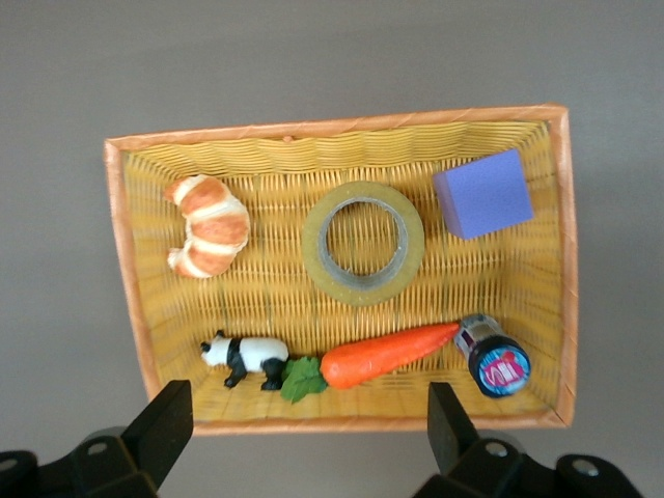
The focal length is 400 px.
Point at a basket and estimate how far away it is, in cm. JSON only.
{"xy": [513, 274], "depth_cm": 39.8}
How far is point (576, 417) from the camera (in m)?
0.429
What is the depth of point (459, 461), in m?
0.104
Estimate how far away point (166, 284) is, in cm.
40.4
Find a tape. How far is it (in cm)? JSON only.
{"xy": [354, 289], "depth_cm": 36.8}
